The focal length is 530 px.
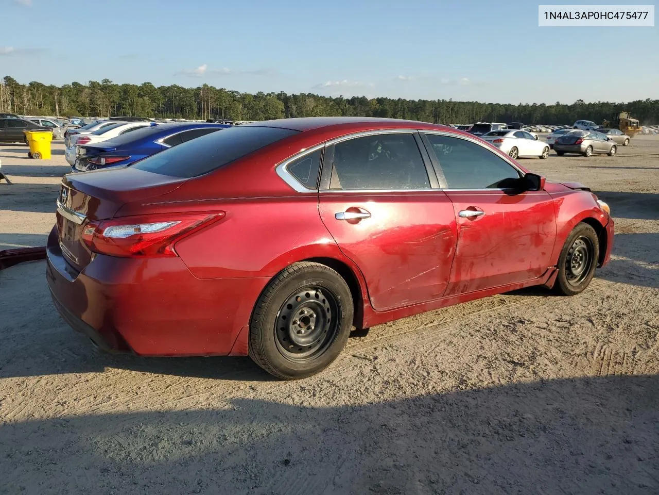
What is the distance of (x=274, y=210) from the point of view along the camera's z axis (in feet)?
10.5

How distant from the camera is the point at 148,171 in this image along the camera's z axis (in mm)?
3668

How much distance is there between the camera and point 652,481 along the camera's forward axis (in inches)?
102

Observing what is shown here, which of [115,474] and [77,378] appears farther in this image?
[77,378]

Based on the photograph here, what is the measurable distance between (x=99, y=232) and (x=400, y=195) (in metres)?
2.00

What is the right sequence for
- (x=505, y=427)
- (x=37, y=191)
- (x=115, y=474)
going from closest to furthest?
(x=115, y=474) < (x=505, y=427) < (x=37, y=191)

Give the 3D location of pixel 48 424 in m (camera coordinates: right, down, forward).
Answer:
(-1.53, 0.96, 2.91)

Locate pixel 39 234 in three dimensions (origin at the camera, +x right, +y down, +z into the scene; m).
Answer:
(-4.02, -0.18, 7.41)

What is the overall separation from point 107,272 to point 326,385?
1.49m

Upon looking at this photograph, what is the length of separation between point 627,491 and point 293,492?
157 centimetres

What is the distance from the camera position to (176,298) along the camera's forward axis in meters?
2.97

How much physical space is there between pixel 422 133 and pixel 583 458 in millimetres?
2491

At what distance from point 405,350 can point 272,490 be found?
175cm

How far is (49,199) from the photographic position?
10570 mm

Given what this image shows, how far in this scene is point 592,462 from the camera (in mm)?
2715

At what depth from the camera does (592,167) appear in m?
22.1

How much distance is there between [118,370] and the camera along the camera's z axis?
3551mm

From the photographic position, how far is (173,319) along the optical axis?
3.00 meters

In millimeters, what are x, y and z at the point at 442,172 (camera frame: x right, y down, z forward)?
(879, -583, 4160)

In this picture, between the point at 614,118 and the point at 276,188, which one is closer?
the point at 276,188

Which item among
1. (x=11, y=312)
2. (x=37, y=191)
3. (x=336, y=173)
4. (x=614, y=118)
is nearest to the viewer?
(x=336, y=173)

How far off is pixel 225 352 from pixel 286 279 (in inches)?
22.4

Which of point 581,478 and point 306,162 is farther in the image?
point 306,162
